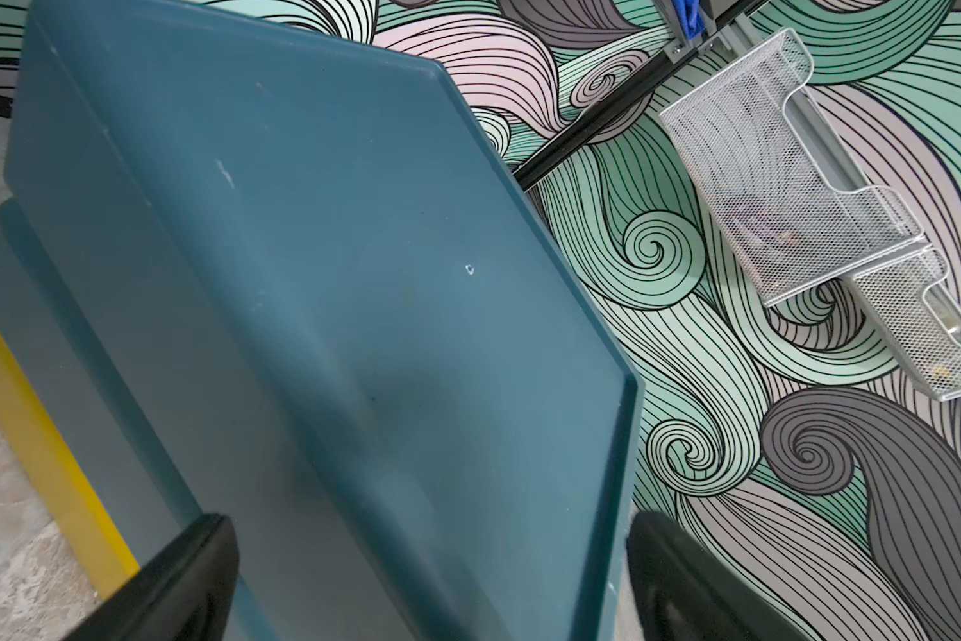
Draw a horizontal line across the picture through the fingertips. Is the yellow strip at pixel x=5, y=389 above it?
yes
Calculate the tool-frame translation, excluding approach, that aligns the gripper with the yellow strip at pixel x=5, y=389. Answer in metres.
0.203 to the left; 0.045 down
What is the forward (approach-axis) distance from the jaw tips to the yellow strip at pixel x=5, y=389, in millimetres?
98
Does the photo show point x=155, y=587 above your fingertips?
no
